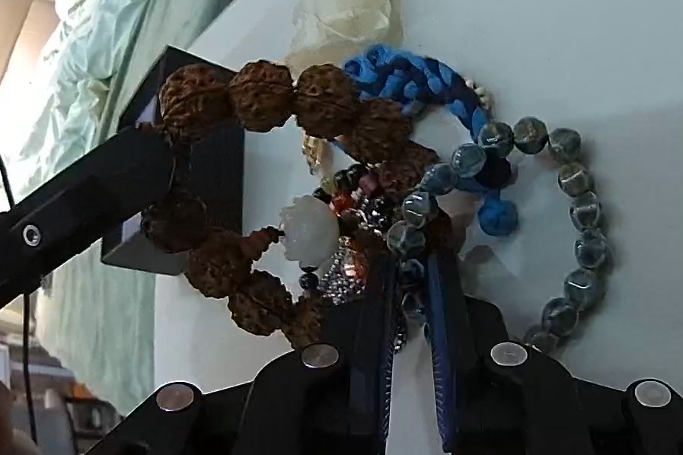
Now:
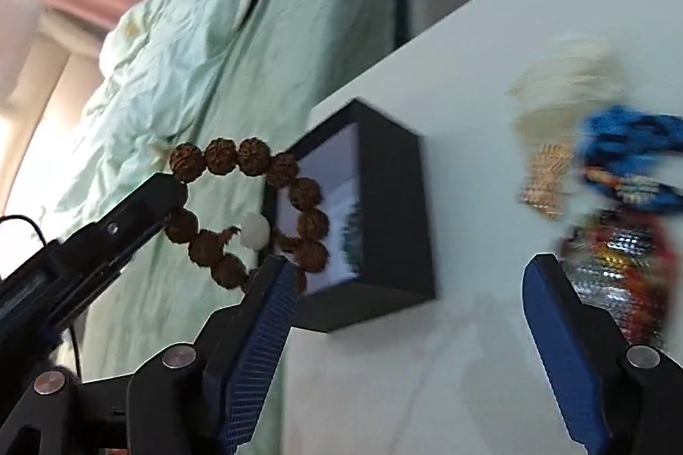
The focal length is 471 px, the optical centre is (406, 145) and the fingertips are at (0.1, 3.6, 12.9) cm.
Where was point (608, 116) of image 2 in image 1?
[366, 58]
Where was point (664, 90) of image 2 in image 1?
[446, 25]
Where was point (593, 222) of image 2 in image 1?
[338, 185]
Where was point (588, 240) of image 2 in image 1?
[332, 204]
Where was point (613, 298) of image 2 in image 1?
[347, 275]
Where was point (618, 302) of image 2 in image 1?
[348, 281]
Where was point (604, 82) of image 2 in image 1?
[368, 18]
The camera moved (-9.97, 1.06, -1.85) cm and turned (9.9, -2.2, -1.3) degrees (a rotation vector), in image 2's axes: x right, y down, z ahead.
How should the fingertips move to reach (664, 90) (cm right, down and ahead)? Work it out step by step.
In image 1: (446, 25)
Lens distortion: too large to triangulate
Depth by eye ≈ 19.4 cm
Right of the camera ≈ 12.0 cm
Down from the camera ≈ -2.6 cm
From the fingertips = (right, down, depth) - fingertips = (12.0, -2.6, 19.4) - (0.1, 3.6, 12.9) = (11.9, -6.2, 6.5) cm
Between the fingers? no
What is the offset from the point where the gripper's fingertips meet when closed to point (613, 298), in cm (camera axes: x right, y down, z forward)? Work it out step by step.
In image 1: (347, 275)
Lens distortion: too large to triangulate
Depth by eye ≈ 17.1 cm
Right of the camera ≈ 8.4 cm
Down from the camera ≈ 6.2 cm
From the fingertips = (right, down, depth) - fingertips = (8.4, 6.2, 17.1) - (0.1, 3.6, 12.9) = (8.3, 2.6, 4.2) cm
Between the fingers? no
